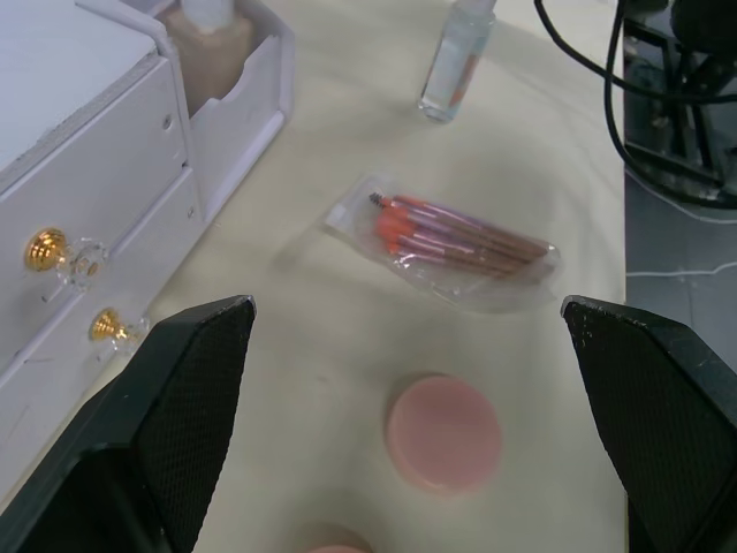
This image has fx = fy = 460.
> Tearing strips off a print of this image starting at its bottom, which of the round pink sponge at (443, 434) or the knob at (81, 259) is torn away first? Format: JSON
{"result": "the round pink sponge"}
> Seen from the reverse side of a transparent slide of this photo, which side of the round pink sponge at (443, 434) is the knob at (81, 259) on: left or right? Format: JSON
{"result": "right"}
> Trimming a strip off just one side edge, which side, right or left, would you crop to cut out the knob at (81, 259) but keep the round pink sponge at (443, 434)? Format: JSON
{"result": "left"}
